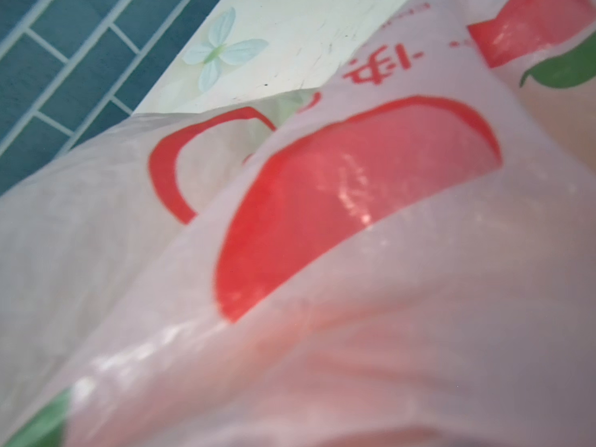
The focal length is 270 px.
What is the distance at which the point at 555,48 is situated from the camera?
0.108 metres

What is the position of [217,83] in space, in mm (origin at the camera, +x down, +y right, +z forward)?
(-142, -85, 318)

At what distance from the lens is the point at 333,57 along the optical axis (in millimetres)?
255

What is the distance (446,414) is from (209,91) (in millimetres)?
338

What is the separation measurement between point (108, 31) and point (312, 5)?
23.9 centimetres

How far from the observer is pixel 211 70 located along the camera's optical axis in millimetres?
332

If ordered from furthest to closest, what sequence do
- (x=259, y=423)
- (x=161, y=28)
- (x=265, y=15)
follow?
(x=161, y=28) → (x=265, y=15) → (x=259, y=423)

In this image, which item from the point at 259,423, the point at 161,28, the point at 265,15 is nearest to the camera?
the point at 259,423

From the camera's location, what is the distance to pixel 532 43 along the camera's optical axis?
11.0cm

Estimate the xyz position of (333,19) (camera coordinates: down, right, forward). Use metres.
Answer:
(-0.188, 0.037, 0.276)

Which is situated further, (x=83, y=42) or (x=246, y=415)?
(x=83, y=42)

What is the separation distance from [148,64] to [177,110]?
11.3cm

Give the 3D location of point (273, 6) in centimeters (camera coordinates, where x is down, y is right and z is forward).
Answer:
(-23.0, -2.5, 32.8)

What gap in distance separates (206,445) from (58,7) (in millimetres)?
425

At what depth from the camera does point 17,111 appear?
342 millimetres

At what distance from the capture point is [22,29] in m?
0.319

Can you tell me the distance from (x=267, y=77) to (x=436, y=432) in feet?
0.969

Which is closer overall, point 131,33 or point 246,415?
point 246,415

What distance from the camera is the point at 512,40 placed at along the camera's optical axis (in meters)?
0.111

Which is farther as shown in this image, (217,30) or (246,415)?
(217,30)

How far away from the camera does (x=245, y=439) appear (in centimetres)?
7.2

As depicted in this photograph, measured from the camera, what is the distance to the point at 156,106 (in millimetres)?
349

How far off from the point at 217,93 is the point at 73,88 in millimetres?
181
